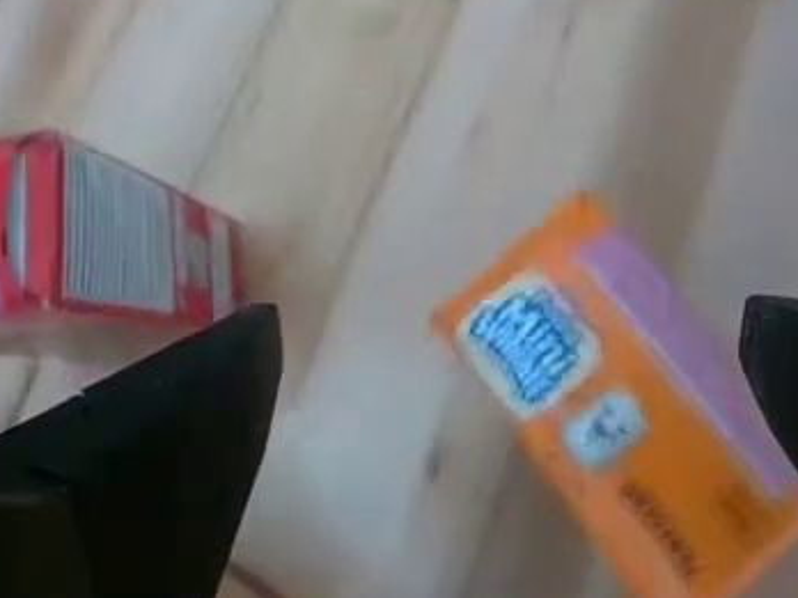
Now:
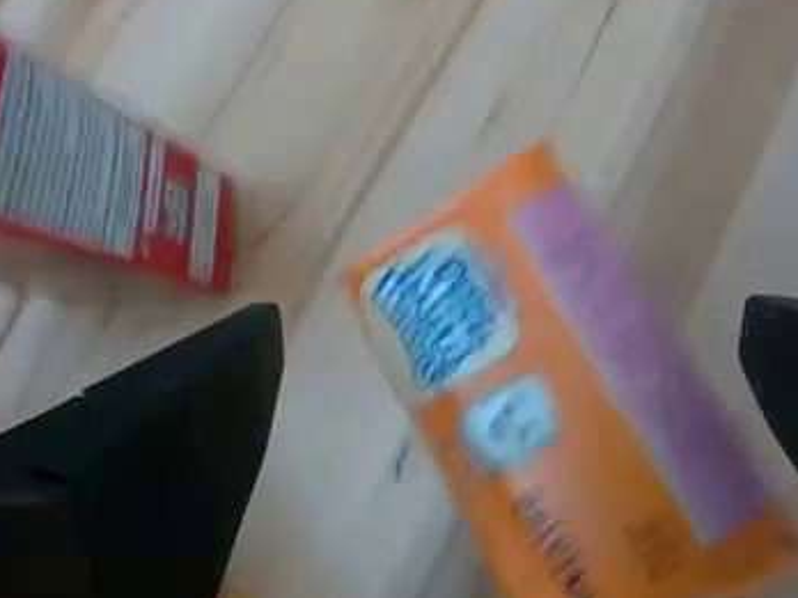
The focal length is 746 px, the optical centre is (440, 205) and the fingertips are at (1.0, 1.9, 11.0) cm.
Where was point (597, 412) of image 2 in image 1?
[676, 413]
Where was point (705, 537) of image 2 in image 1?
[770, 501]
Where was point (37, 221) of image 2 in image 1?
[104, 295]
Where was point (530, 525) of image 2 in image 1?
[633, 510]
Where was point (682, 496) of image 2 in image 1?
[749, 472]
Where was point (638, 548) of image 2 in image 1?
[720, 518]
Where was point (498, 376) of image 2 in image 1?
[590, 391]
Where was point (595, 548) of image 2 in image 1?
[688, 521]
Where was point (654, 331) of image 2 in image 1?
[708, 341]
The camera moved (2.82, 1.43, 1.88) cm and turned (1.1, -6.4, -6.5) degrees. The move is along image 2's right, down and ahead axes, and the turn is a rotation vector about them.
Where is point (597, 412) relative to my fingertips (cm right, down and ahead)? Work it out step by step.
Match in image 1: (676, 413)
Lens distortion: small
With the camera's turn undone = (676, 413) rotated by (-1.1, 6.4, 6.5) degrees = (745, 469)
Shift in x = 745 − 597 = 148 px
Pixels from centre = 745 − 440 = 305 px
Depth = (focal length × move right − pixels from centre × move ahead) ÷ shift = (746 × 2.82 − 305 × 1.88) ÷ 148 = (2103.72 − 573.4) ÷ 148 = 1530.32 ÷ 148 = 10.3 cm
Right of the camera = (x − centre x) × depth ÷ focal length = (597 − 440) × 10.3 ÷ 746 = 2.2 cm
Down from the camera = (y − centre y) × depth ÷ focal length = (412 − 205) × 10.3 ÷ 746 = 2.9 cm
Offset = (right, down, depth) − fingertips = (2.2, 2.9, 10.3) − (1.0, 1.9, 11.0) = (1.2, 1.0, -0.7) cm
Would closing now pinch that exact spot? yes
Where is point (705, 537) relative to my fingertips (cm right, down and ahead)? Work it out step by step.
Match in image 1: (770, 501)
Lens distortion: small
With the camera's turn undone = (770, 501) rotated by (-1.1, 6.4, 6.5) degrees = (839, 578)
Shift in x = 839 − 705 = 134 px
Pixels from centre = 839 − 440 = 399 px
Depth = (focal length × move right − pixels from centre × move ahead) ÷ shift = (746 × 2.82 − 399 × 1.88) ÷ 134 = (2103.72 − 750.12) ÷ 134 = 1353.6 ÷ 134 = 10.1 cm
Right of the camera = (x − centre x) × depth ÷ focal length = (705 − 440) × 10.1 ÷ 746 = 3.6 cm
Down from the camera = (y − centre y) × depth ÷ focal length = (537 − 205) × 10.1 ÷ 746 = 4.5 cm
Offset = (right, down, depth) − fingertips = (3.6, 4.5, 10.1) − (1.0, 1.9, 11.0) = (2.6, 2.6, -0.9) cm
Would closing now pinch that exact spot? no
